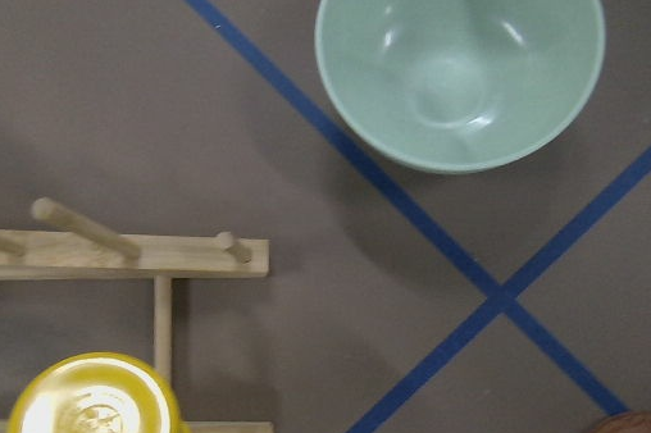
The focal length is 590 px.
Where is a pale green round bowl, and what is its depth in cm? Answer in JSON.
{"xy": [458, 74], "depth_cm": 32.1}
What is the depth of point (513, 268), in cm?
32.4
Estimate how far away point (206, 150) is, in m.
0.35
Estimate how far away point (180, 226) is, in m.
0.35
